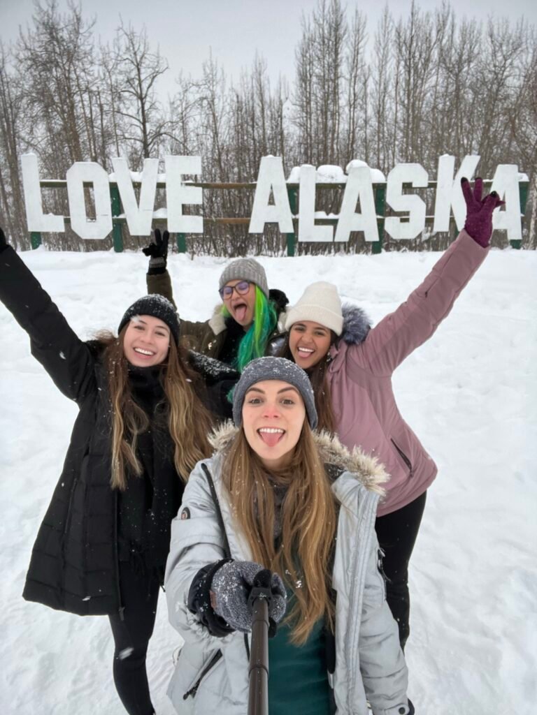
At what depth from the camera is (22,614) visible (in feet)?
9.59

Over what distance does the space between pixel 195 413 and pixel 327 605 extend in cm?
97

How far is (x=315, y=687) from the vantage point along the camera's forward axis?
1.53m

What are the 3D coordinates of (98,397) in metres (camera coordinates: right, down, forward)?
(-0.75, 0.18, 1.95)

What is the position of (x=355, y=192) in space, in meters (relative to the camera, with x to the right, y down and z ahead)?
(2.02, -3.83, 10.30)

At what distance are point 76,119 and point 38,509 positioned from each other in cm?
1631

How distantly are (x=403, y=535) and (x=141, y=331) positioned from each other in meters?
1.61

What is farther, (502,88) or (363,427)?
(502,88)

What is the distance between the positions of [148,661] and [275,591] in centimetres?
197

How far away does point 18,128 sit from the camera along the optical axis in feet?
61.1

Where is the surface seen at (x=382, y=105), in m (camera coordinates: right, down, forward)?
(4.93, -10.88, 19.19)

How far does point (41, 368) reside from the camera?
20.5ft

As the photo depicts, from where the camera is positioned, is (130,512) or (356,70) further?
(356,70)

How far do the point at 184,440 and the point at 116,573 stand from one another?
61cm

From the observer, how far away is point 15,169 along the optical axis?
19500mm

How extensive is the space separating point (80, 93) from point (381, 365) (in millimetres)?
17886

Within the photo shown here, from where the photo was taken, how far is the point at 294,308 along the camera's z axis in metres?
2.28

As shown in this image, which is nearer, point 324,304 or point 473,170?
point 324,304

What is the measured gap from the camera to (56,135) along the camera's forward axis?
16.4m

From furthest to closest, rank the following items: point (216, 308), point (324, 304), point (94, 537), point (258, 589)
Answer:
1. point (216, 308)
2. point (324, 304)
3. point (94, 537)
4. point (258, 589)

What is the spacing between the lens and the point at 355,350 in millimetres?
2168

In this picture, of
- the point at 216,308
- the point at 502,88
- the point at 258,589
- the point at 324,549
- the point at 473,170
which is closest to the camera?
the point at 258,589

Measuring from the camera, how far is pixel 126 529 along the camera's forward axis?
1890 millimetres
